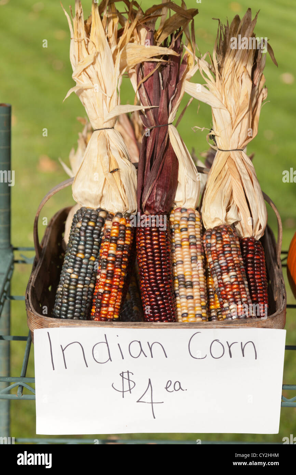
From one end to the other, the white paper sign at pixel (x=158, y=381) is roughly 10.3 inches.
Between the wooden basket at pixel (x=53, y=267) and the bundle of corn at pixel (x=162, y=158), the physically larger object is the bundle of corn.
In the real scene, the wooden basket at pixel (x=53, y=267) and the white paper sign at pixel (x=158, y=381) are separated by 9.4 inches, point to point.
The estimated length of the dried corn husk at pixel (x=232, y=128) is 10.3 inches.
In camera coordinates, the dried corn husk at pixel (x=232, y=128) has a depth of 29.1 inches.
